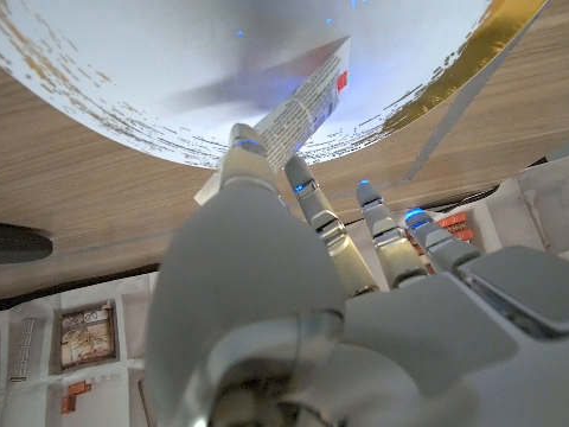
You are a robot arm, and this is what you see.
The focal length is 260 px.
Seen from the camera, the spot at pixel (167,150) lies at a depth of 21 centimeters.
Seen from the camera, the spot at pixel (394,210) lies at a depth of 54 centimeters.
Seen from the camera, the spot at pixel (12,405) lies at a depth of 63 centimeters.
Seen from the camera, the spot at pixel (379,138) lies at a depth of 23 centimeters.
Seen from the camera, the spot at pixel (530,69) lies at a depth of 20 centimeters.
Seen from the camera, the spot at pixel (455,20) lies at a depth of 15 centimeters.
